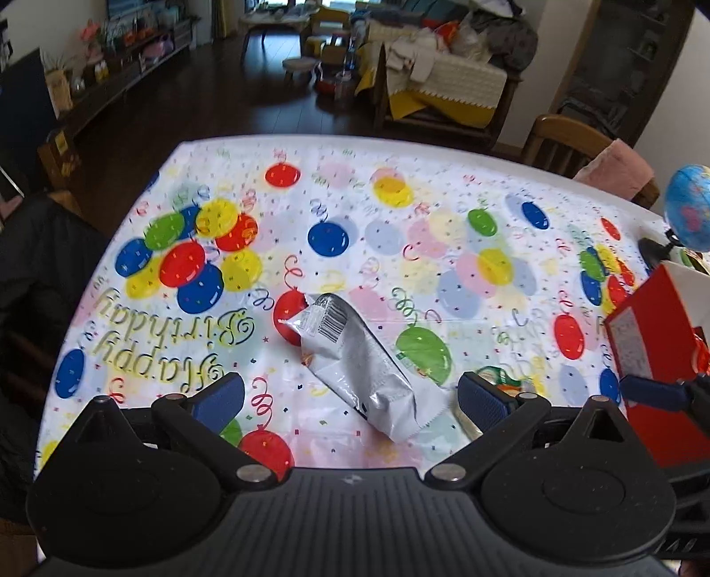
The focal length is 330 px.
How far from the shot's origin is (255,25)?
2.23m

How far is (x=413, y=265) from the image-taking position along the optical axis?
31.0 cm

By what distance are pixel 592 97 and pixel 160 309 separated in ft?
13.29

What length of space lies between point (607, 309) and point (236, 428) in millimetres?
408

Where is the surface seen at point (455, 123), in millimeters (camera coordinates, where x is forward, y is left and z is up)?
(1799, -641, 1071)

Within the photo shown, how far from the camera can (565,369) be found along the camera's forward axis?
0.26 m

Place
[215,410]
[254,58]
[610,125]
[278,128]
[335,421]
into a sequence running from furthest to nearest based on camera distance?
[254,58], [610,125], [278,128], [335,421], [215,410]

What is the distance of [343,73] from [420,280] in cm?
222.5

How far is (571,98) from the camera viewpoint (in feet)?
7.76

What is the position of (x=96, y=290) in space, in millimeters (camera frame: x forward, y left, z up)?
(247, 242, 5)

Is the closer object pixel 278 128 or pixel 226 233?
pixel 226 233

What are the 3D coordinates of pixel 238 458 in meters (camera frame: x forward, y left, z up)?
(0.065, 0.025, -0.036)

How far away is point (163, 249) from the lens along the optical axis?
0.28 metres

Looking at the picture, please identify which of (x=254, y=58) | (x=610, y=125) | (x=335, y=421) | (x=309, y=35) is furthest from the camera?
(x=309, y=35)

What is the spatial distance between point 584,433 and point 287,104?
241.0cm

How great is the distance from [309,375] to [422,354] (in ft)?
0.30

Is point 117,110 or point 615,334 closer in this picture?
point 615,334

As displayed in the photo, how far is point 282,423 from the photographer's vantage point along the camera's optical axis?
21.5 cm

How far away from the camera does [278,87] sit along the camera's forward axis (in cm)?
217.0

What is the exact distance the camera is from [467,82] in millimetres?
1491

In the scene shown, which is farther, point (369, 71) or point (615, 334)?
point (369, 71)

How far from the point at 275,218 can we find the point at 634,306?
38.8 centimetres

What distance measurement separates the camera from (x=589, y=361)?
271mm
